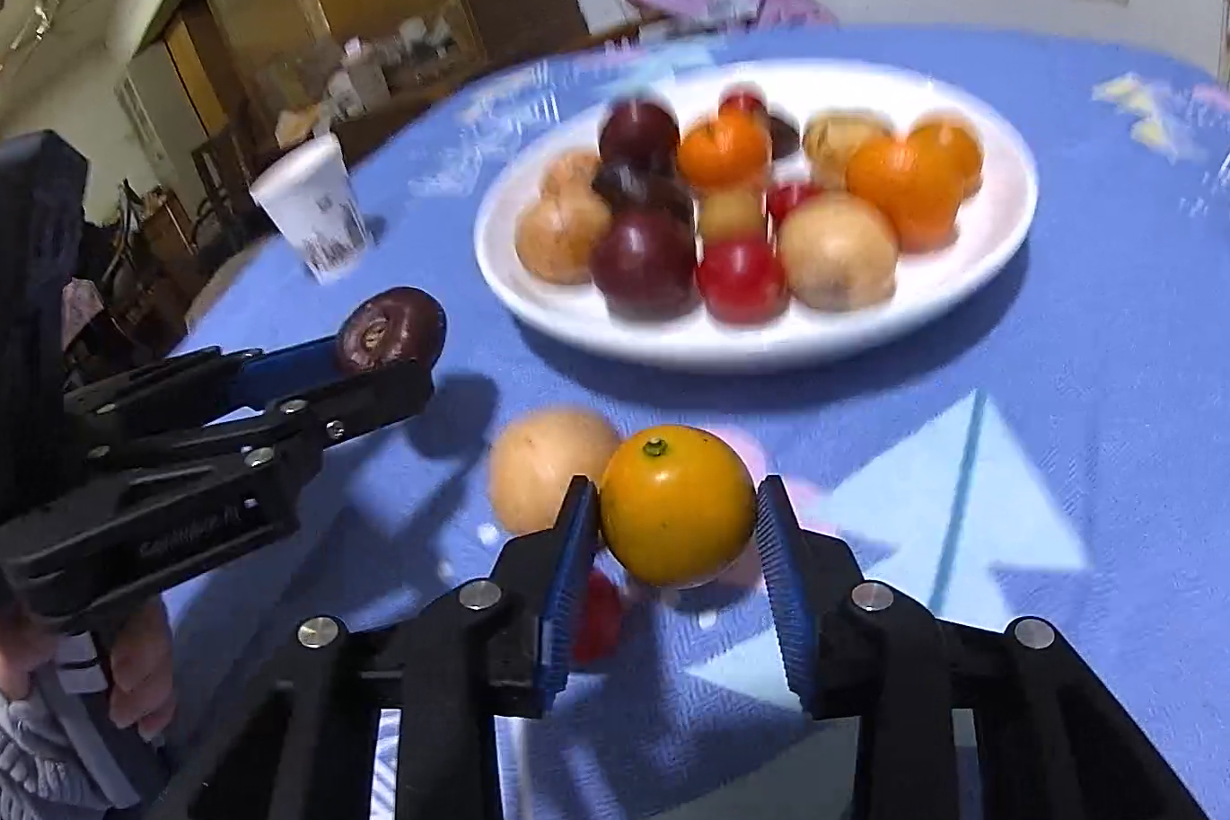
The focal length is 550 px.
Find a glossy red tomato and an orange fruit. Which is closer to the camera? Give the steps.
Glossy red tomato: pixel (742, 285), depth ≈ 18.2 cm
Orange fruit: pixel (946, 130), depth ≈ 20.6 cm
Comparison: 18.2 < 20.6
Answer: glossy red tomato
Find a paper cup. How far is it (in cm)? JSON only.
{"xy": [303, 191], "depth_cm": 28.2}
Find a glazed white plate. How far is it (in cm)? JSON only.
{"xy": [767, 341], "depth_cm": 15.1}
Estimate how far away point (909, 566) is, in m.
0.133
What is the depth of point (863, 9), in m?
1.057
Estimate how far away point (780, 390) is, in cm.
18.5
